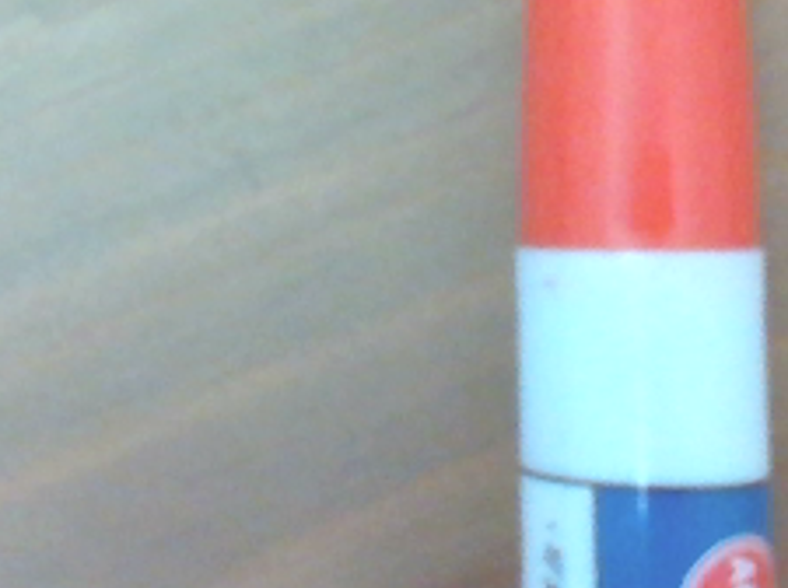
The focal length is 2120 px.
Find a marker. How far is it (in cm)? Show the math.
Position in the image: (639, 243)
Edges: (524, 244), (759, 240)
Span in the image = sqrt((759 - 524)^2 + (244 - 240)^2) = 235 px
Physical span: about 1.5 cm
Depth = focal length * physical span / span in the image = 2120 * 1.5 / 235 = 13.5 cm
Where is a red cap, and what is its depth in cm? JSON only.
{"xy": [639, 50], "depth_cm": 13.6}
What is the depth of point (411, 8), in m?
0.15
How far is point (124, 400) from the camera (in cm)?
15.2
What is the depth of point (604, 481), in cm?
13.2
